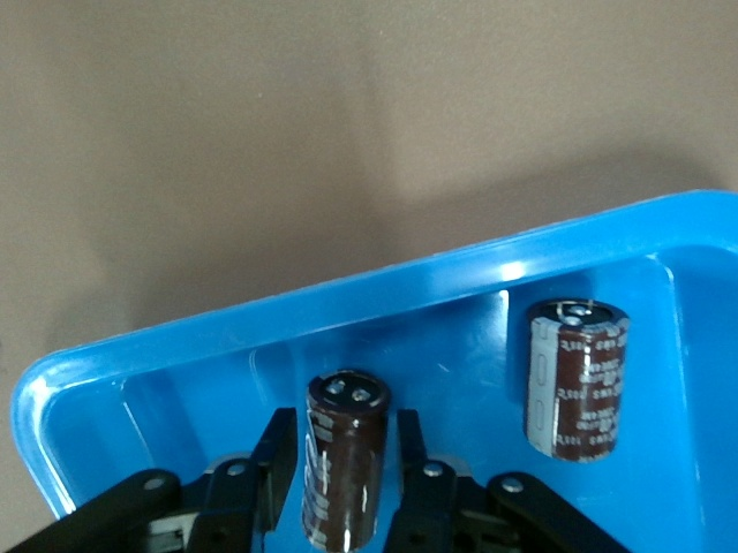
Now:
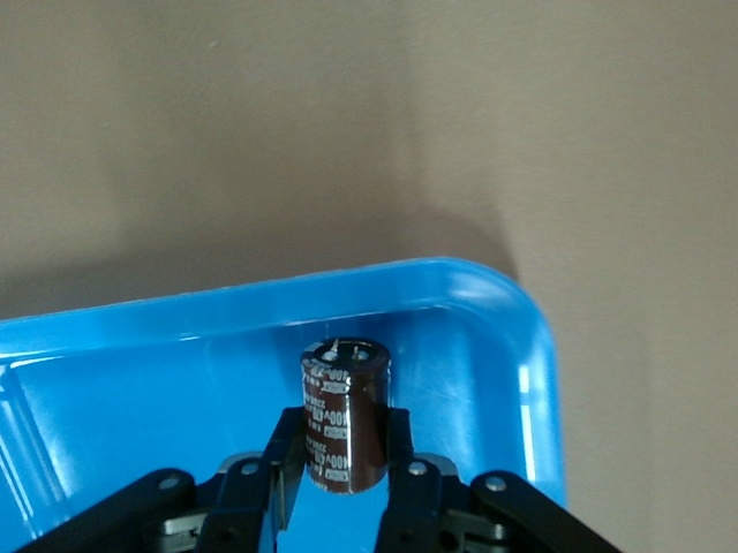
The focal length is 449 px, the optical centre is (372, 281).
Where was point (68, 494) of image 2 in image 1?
hidden
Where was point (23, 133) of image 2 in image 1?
[169, 117]
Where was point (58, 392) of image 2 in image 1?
[216, 394]
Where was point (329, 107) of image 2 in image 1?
[514, 45]
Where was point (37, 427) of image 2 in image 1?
[195, 433]
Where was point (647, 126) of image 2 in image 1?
out of view
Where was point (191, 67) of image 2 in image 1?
[355, 18]
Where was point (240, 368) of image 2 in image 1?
[417, 347]
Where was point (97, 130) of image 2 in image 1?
[249, 103]
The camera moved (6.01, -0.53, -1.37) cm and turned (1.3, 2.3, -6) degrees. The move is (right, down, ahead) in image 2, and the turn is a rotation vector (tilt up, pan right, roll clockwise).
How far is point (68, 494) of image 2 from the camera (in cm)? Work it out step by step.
Same point in image 1: hidden, so can't triangulate
Depth by eye: about 20.5 cm
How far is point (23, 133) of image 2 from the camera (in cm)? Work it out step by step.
Same point in image 1: (169, 117)
Lens distortion: small
Without the rotation = (169, 117) rotated by (-1.3, -2.3, 6) degrees = (167, 104)
Shift in x = 167 - 23 = 144 px
Pixels from centre = 167 - 372 = -205 px
Depth = (focal length * move right - pixels from centre * move ahead) / shift = (449 * 6.01 - (-205) * (-1.37)) / 144 = (2698.49 - 280.85) / 144 = 2417.64 / 144 = 16.8 cm
